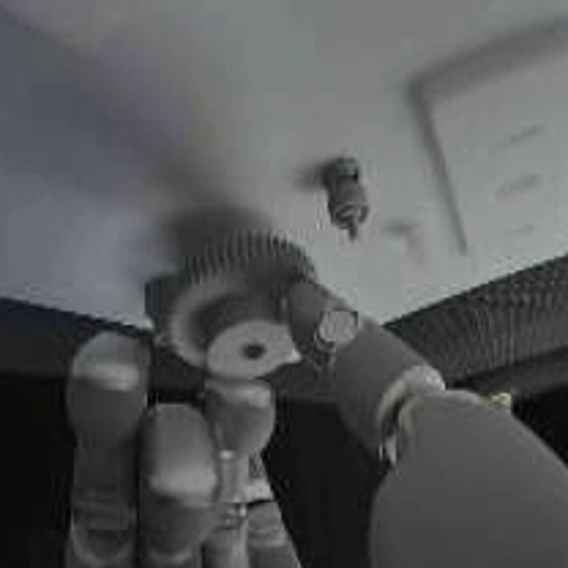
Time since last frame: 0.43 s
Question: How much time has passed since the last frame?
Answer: 0.43 s have passed since the last frame.

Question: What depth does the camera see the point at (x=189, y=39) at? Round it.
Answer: 0.08 meters

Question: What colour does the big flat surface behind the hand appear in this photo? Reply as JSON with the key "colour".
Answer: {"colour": "grey"}

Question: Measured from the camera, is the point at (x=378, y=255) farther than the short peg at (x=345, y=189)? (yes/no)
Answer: yes

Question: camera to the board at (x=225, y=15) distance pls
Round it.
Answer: 0.08 meters

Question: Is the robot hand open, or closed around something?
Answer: Closed around something

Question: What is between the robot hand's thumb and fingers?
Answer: A round part with a ridged edge

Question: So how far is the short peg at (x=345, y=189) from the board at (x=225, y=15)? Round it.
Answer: 0.06 meters

